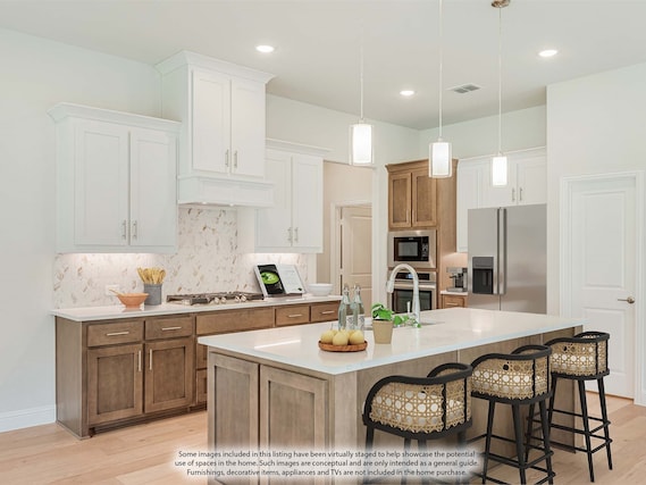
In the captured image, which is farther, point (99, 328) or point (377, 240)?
point (377, 240)

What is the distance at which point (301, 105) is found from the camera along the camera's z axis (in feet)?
19.7

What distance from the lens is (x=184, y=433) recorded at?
4.00 m

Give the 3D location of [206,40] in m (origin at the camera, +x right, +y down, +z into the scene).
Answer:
(-0.89, -1.53, 4.27)

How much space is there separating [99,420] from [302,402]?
7.10 ft

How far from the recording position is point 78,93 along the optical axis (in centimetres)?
443

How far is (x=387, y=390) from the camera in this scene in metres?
2.44

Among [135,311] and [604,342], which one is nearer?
[604,342]

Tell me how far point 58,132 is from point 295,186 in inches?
86.3

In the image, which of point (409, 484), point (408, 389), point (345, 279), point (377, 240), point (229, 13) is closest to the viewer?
point (408, 389)

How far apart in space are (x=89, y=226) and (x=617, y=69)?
181 inches

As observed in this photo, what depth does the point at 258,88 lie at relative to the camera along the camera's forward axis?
5.02 m

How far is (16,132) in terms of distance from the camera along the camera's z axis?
4141 mm

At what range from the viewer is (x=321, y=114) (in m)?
6.18

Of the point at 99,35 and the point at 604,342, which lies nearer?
the point at 604,342

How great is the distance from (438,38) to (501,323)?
217 centimetres

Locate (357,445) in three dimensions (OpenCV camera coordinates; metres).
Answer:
(0.17, 1.00, 2.76)

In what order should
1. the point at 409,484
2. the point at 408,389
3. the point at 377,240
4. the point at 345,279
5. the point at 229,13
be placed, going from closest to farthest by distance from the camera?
the point at 408,389, the point at 409,484, the point at 229,13, the point at 377,240, the point at 345,279

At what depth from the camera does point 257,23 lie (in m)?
3.96

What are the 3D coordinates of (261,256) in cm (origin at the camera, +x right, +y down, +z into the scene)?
(-61, 14, 563)

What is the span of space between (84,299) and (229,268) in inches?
53.5

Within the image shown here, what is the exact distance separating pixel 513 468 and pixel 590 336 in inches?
37.6

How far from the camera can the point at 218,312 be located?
458cm
